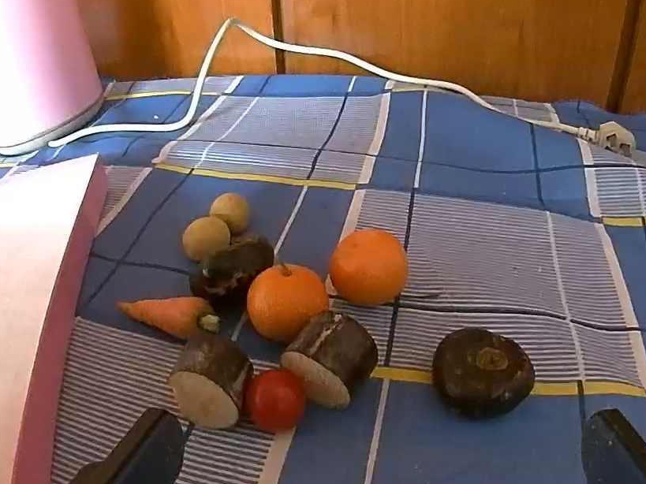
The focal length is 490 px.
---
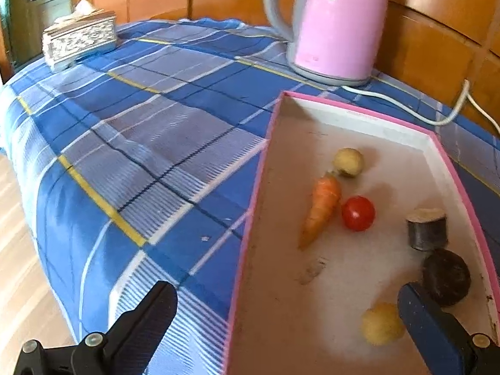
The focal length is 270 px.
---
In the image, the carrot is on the right.
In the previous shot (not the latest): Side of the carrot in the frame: left.
